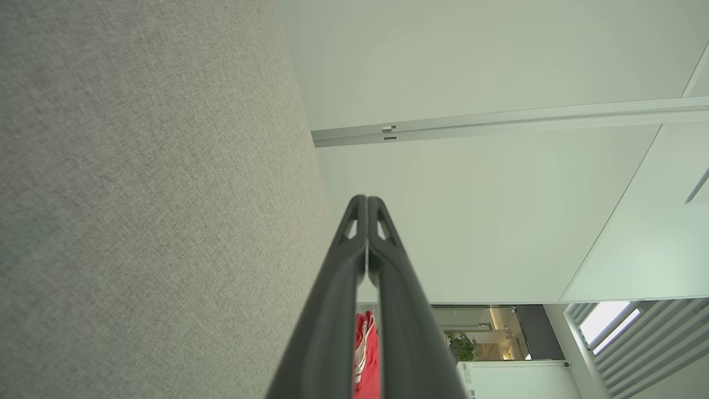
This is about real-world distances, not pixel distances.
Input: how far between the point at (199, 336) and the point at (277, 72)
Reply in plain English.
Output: About 25.4 centimeters, straight-line.
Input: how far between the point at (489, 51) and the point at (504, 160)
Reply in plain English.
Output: About 30.1 centimeters, straight-line.
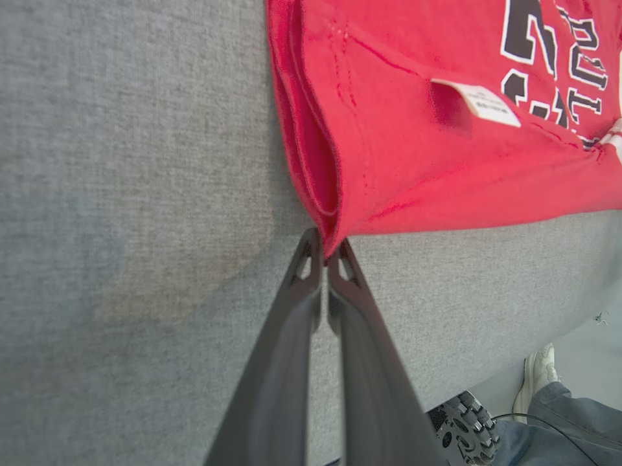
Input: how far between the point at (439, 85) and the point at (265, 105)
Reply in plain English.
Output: About 8.3 centimeters, straight-line.
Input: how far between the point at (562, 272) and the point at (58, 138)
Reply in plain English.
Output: About 34.0 centimeters, straight-line.
